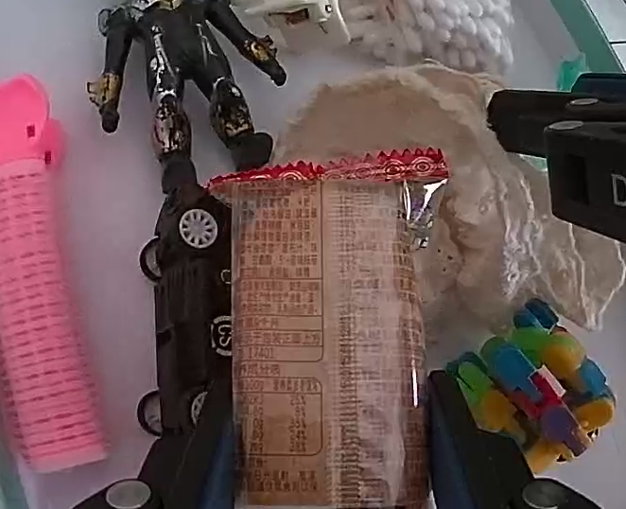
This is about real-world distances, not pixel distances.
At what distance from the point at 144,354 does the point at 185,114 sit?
69 millimetres

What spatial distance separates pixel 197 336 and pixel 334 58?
0.111 meters

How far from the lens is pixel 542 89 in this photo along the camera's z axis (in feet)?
0.696

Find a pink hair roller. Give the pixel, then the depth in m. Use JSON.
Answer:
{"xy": [28, 289], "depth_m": 0.134}

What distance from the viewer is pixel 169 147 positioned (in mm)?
161

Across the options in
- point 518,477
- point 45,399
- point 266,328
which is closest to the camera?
point 518,477

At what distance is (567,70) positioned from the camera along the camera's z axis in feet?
0.646

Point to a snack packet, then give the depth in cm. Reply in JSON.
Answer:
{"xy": [327, 364], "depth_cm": 10.6}

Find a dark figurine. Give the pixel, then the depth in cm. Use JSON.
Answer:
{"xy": [172, 42], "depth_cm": 15.8}

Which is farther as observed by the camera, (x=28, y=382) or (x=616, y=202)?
(x=28, y=382)

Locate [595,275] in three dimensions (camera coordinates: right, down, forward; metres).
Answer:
(0.092, 0.007, 0.175)

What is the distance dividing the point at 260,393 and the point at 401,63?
13.3 centimetres

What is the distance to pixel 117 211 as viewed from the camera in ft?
0.548

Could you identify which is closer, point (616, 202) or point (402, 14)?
point (616, 202)

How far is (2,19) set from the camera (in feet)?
0.582

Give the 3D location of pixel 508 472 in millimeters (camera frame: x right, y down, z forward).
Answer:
(30, 34, 83)

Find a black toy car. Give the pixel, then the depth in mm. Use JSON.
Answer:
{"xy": [186, 279], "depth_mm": 137}

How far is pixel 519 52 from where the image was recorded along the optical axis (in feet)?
0.706

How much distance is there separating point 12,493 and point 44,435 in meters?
0.018

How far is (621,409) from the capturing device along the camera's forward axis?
0.592 feet

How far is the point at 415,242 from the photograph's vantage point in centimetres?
11.8
